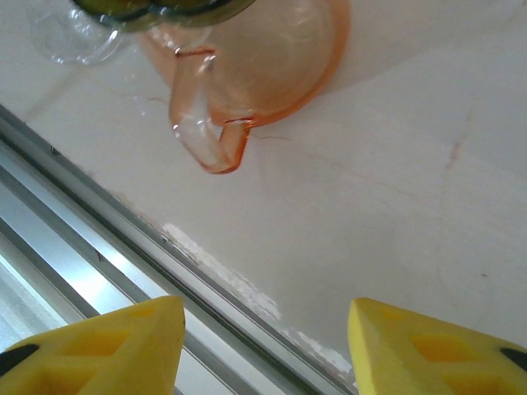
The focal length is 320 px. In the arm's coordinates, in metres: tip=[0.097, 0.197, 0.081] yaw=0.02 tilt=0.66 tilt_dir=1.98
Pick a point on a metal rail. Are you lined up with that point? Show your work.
Metal rail: pixel (99, 248)
Spot straight below the gripper: (305, 283)
Gap right in the picture ≈ -0.130 m
Gap up in the picture ≈ 0.016 m
Picture right, in the arm's axes = (cos(yaw), sin(yaw)) = (cos(0.02), sin(0.02)) = (1.000, 0.020)
Picture up, in the arm's axes = (-sin(yaw), cos(yaw)) = (-0.020, 1.000)
Move = gap right × picture right + gap up × picture up = -0.130 × (1.000, 0.020) + 0.016 × (-0.020, 1.000) = (-0.130, 0.013) m
Target = tip + move = (0.097, 0.197) + (-0.130, 0.013) = (-0.033, 0.210) m
Distance to move = √((-0.130)² + 0.013²) = 0.131 m
Lined up (within 0.02 m)? 0.131 ≥ 0.02, so no
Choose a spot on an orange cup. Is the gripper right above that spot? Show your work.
Orange cup: pixel (248, 58)
Spot straight below the gripper: (305, 283)
Gap right in the picture ≈ -0.030 m
Gap up in the picture ≈ 0.121 m
Picture right, in the arm's axes = (cos(yaw), sin(yaw)) = (cos(0.02), sin(0.02)) = (1.000, 0.020)
Picture up, in the arm's axes = (-sin(yaw), cos(yaw)) = (-0.020, 1.000)
Move = gap right × picture right + gap up × picture up = -0.030 × (1.000, 0.020) + 0.121 × (-0.020, 1.000) = (-0.032, 0.120) m
Target = tip + move = (0.097, 0.197) + (-0.032, 0.120) = (0.065, 0.317) m
Distance to move = √((-0.032)² + 0.120²) = 0.124 m
Lined up (within 0.02 m)? 0.124 ≥ 0.02, so no
